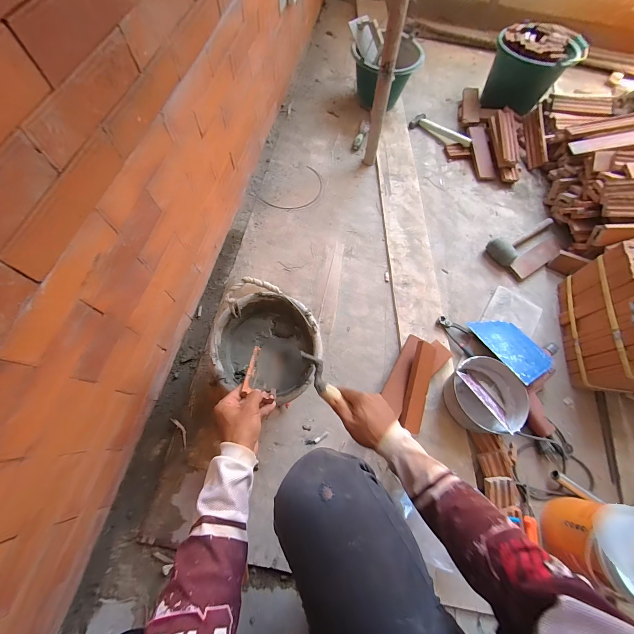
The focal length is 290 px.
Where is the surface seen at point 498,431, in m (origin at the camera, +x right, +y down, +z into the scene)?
(0.431, 0.273, 0.681)

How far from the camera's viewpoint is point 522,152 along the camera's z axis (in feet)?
3.67

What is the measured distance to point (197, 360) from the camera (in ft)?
2.58

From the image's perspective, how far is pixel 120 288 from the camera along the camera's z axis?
523 millimetres

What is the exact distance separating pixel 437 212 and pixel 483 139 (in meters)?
0.38

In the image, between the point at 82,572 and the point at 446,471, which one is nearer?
the point at 446,471

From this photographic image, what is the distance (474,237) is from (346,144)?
0.60 meters

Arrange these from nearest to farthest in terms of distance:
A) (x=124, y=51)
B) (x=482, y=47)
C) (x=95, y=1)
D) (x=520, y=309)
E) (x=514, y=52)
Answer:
(x=95, y=1)
(x=124, y=51)
(x=520, y=309)
(x=514, y=52)
(x=482, y=47)

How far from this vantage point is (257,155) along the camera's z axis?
1.06 meters

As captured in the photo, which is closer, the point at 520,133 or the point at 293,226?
the point at 293,226

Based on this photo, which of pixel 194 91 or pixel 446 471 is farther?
pixel 194 91

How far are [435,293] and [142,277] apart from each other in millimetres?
788

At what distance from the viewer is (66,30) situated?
1.106 feet

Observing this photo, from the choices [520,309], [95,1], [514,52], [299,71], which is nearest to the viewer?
[95,1]

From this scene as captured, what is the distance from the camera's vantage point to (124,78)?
0.43m

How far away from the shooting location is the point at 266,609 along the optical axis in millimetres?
603

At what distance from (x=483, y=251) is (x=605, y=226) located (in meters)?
0.32

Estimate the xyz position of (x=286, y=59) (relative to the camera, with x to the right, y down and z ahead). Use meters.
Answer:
(-0.120, -1.005, 1.118)

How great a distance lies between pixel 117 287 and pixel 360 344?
23.31 inches

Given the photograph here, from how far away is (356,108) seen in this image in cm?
120.8

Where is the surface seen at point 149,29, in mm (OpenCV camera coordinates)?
(-266, -458, 455)

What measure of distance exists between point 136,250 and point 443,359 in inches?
30.48

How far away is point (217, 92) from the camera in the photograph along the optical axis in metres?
0.69
